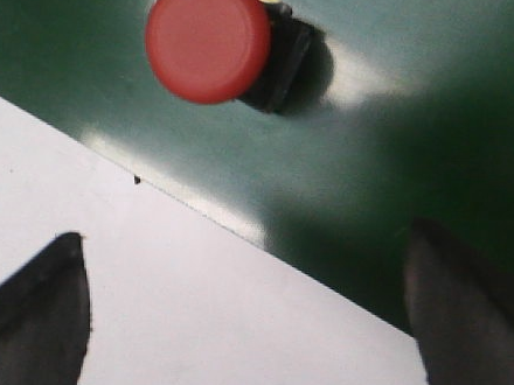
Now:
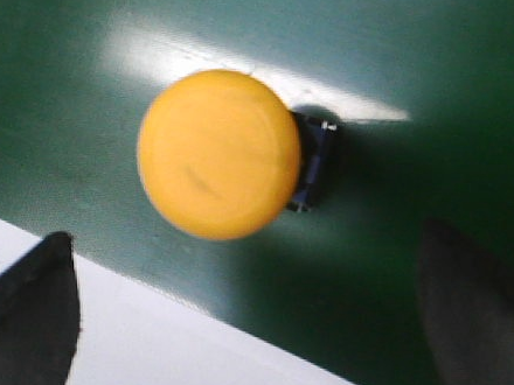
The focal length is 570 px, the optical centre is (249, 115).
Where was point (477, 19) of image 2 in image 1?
out of view
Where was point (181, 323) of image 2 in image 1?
[340, 332]
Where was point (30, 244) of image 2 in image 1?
[197, 239]
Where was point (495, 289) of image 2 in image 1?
on the gripper
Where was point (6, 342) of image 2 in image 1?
on the gripper
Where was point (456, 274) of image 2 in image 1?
on the gripper
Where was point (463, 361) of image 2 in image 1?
on the gripper
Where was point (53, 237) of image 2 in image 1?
on the gripper
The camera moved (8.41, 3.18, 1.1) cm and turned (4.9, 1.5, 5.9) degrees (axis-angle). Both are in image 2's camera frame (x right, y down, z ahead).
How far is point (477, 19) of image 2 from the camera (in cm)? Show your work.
Same point in image 1: out of view, so can't triangulate
Estimated depth ≈ 18.3 cm
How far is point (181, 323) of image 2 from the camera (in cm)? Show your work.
Same point in image 1: (340, 332)
Lens distortion: small
Corrected for the turn = (340, 332) rotated by (-4.9, -1.5, -5.9) degrees = (353, 378)
Disparity in x = 353 - 181 = 172 px
Pixels from centre = 353 - 249 = 104 px
Depth = (focal length · move right - pixels from centre · move ahead) / disparity = (570 · 8.41 - 104 · 1.1) / 172 = (4793.7 - 114.4) / 172 = 4679.3 / 172 = 27.2 cm
